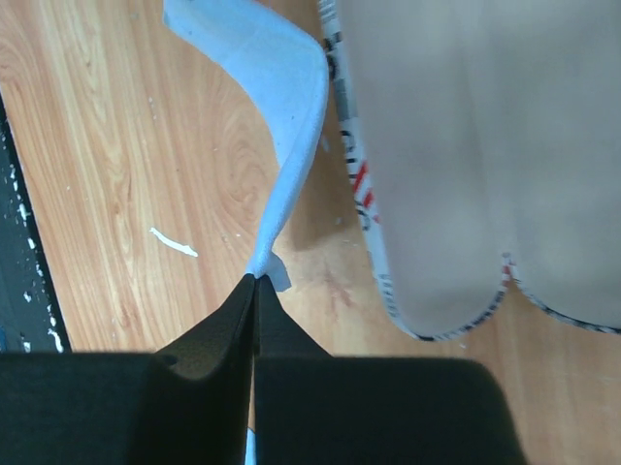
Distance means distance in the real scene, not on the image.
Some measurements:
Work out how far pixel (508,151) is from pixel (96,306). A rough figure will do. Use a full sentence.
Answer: The estimated distance from pixel (96,306) to pixel (508,151) is 26 cm.
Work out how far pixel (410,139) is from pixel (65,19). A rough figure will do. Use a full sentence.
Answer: The estimated distance from pixel (65,19) to pixel (410,139) is 21 cm.
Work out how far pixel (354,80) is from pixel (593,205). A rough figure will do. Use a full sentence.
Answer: The estimated distance from pixel (593,205) to pixel (354,80) is 11 cm.
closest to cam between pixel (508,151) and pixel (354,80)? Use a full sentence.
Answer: Looking at pixel (508,151) and pixel (354,80), what sits nearer the lens is pixel (354,80).
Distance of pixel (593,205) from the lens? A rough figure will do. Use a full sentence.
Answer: Measured from the camera, pixel (593,205) is 17 cm away.
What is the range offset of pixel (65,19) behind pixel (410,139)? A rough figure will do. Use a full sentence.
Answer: How much farther pixel (65,19) is than pixel (410,139) from the camera: 4 cm.
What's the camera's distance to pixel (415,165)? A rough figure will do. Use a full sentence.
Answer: Pixel (415,165) sits 19 cm from the camera.
